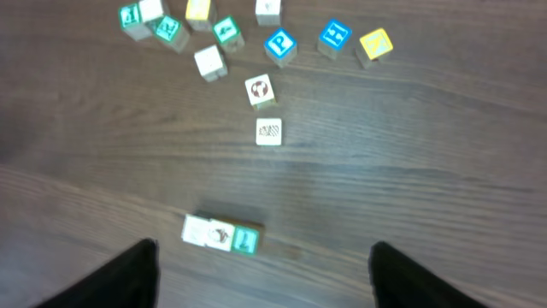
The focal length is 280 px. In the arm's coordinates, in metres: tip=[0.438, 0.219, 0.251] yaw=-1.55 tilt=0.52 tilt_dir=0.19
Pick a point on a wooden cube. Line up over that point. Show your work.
Wooden cube: pixel (374, 47)
Where the gripper would land: (291, 196)
Offset right in the image ~ 0.099 m
Offset up in the image ~ 0.177 m
Image right, in the arm's axes = (cos(yaw), sin(yaw)) = (cos(-1.55), sin(-1.55)) = (0.021, -1.000)
Image up, in the arm's axes = (-sin(yaw), cos(yaw)) = (1.000, 0.021)
Move = offset right * image right + offset up * image up = 0.099 * (0.021, -1.000) + 0.177 * (1.000, 0.021) = (0.179, -0.095) m
Goal = tip + move = (0.438, 0.219) + (0.179, -0.095) = (0.617, 0.124) m
Length of the move = sqrt(0.179**2 + (-0.095)**2) = 0.203 m
Lined up already (within 0.02 m)? 0.203 >= 0.02, so no
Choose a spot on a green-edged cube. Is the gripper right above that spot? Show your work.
Green-edged cube: pixel (226, 31)
Where the gripper would land: (291, 196)
Offset right in the image ~ -0.080 m
Offset up in the image ~ 0.207 m
Image right, in the arm's axes = (cos(yaw), sin(yaw)) = (cos(-1.55), sin(-1.55)) = (0.021, -1.000)
Image up, in the arm's axes = (-sin(yaw), cos(yaw)) = (1.000, 0.021)
Move = offset right * image right + offset up * image up = -0.080 * (0.021, -1.000) + 0.207 * (1.000, 0.021) = (0.205, 0.084) m
Goal = tip + move = (0.438, 0.219) + (0.205, 0.084) = (0.643, 0.303) m
Length of the move = sqrt(0.205**2 + 0.084**2) = 0.222 m
Lined up (within 0.02 m)? 0.222 >= 0.02, so no
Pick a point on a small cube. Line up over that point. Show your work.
Small cube: pixel (335, 35)
Where the gripper would land: (291, 196)
Offset right in the image ~ 0.053 m
Offset up in the image ~ 0.194 m
Image right, in the arm's axes = (cos(yaw), sin(yaw)) = (cos(-1.55), sin(-1.55)) = (0.021, -1.000)
Image up, in the arm's axes = (-sin(yaw), cos(yaw)) = (1.000, 0.021)
Move = offset right * image right + offset up * image up = 0.053 * (0.021, -1.000) + 0.194 * (1.000, 0.021) = (0.195, -0.049) m
Goal = tip + move = (0.438, 0.219) + (0.195, -0.049) = (0.633, 0.170) m
Length of the move = sqrt(0.195**2 + (-0.049)**2) = 0.201 m
Lined up already (within 0.02 m)? 0.201 >= 0.02, so no
